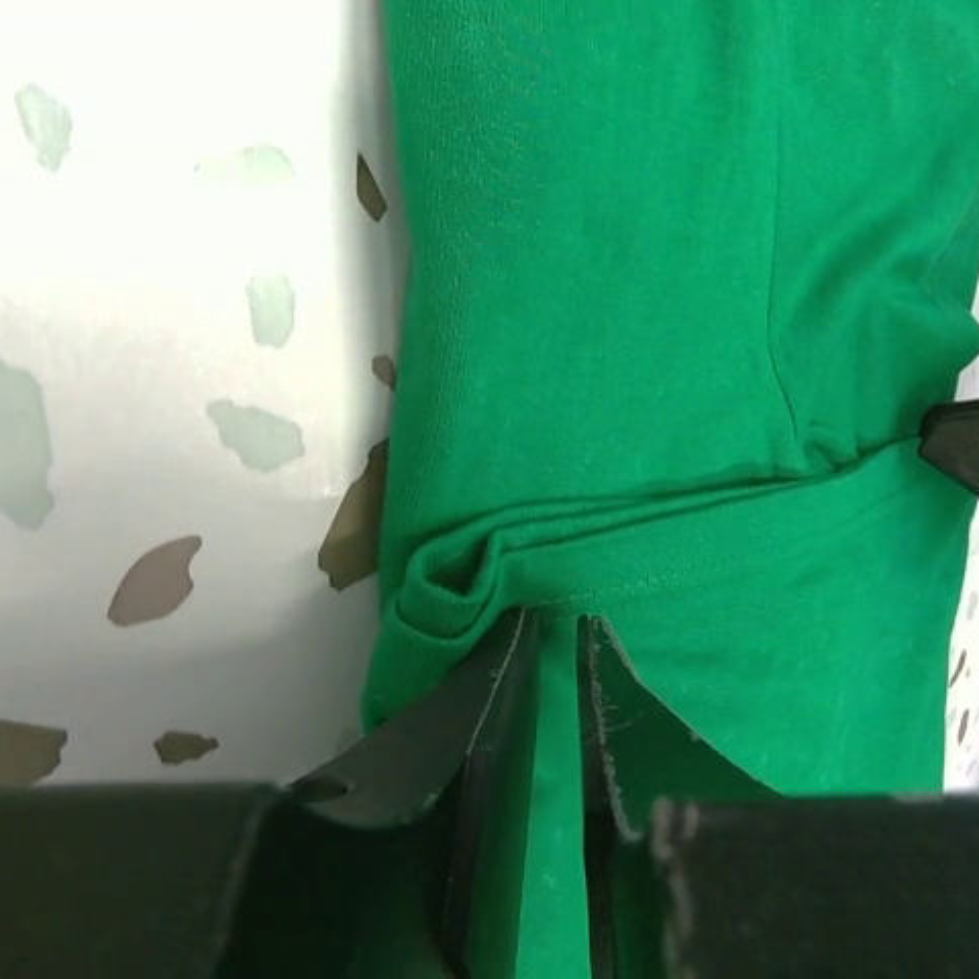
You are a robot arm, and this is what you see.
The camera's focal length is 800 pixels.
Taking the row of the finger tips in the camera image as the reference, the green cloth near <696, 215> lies above it.
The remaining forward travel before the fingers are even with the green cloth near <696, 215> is 61 millimetres.
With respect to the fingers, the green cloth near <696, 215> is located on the right.
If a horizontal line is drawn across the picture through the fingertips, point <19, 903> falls below it.
